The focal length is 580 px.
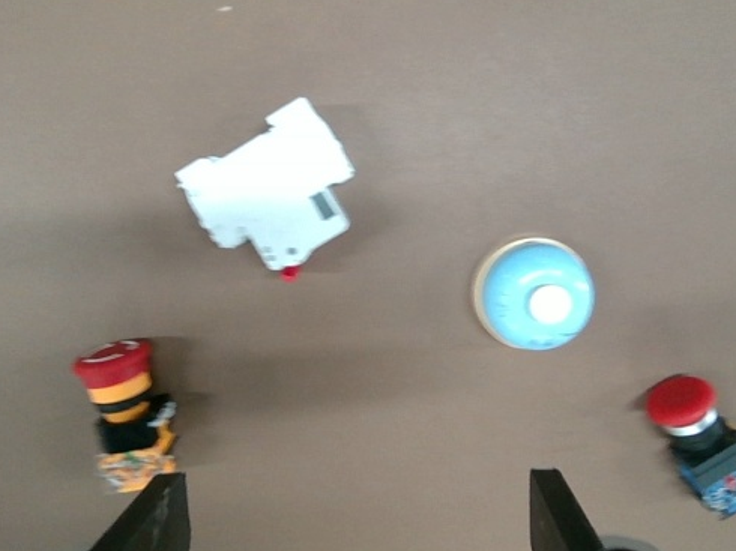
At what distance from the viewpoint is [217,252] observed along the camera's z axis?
0.326m

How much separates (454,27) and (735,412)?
0.282m

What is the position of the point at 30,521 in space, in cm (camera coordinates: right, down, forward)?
(-19.9, 14.5, 35.1)

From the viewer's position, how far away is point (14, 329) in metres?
0.332

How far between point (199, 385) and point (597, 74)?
283mm

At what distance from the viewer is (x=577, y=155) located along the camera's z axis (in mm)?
318

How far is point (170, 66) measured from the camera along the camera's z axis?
31.0 cm

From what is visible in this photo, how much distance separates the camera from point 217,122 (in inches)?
12.39

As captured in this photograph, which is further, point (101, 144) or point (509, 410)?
point (509, 410)

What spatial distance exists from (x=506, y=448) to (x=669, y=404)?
0.096 meters

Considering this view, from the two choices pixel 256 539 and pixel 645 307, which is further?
pixel 256 539

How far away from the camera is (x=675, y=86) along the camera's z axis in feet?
1.021

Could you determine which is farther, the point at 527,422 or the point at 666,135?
the point at 527,422

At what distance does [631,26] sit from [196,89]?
23.8cm

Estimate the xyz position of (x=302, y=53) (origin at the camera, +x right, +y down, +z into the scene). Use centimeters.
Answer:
(-3.5, -11.8, 30.9)

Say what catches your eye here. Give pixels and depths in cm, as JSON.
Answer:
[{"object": "red emergency-stop button", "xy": [123, 410], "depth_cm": 31.3}, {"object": "white circuit breaker", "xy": [269, 189], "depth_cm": 28.7}]

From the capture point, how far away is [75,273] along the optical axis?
328 millimetres

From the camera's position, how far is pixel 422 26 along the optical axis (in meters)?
0.307
